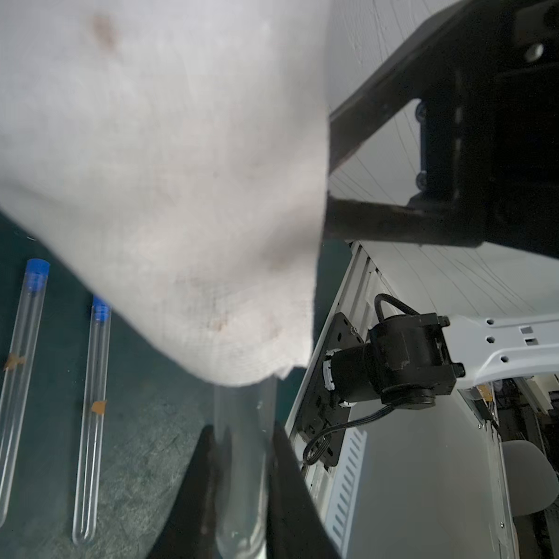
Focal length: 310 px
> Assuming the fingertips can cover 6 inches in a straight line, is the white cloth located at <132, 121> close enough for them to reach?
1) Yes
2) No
1)
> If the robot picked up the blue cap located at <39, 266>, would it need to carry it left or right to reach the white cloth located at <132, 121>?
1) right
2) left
1)
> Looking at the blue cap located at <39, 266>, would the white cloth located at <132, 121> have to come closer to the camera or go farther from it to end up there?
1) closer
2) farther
2)
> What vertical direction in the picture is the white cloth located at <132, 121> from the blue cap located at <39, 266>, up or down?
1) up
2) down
1)
